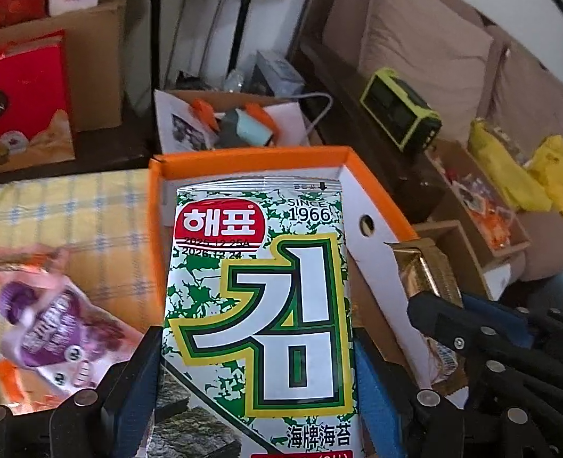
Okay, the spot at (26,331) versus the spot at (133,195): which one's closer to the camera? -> spot at (26,331)
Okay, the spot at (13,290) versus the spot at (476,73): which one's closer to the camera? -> spot at (13,290)
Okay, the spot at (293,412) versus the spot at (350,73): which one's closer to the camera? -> spot at (293,412)
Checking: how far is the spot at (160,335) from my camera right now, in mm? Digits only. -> 100
